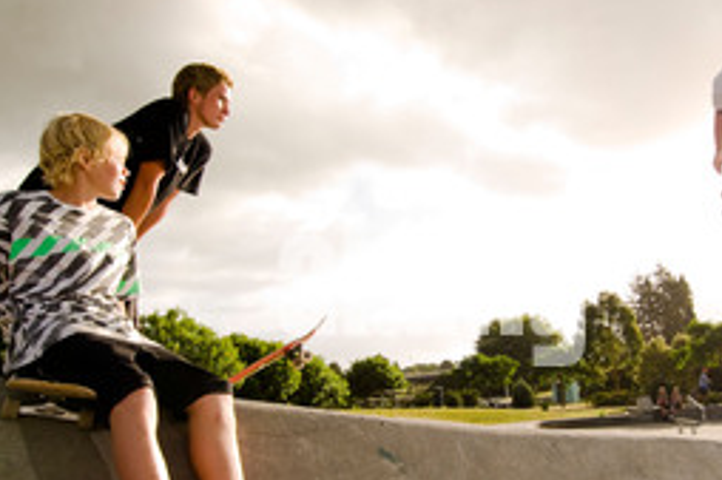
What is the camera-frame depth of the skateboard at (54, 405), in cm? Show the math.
Edge pixels: (3, 397), (96, 408)
Actual span across the view: about 33.5 cm
Span in pixels = sqrt((96 - 3)^2 + (408 - 397)^2) = 94 px
Focal length: about 640 px
Depth = focal length * actual span / span in pixels = 640 * 33.5 / 94 = 228.1 cm
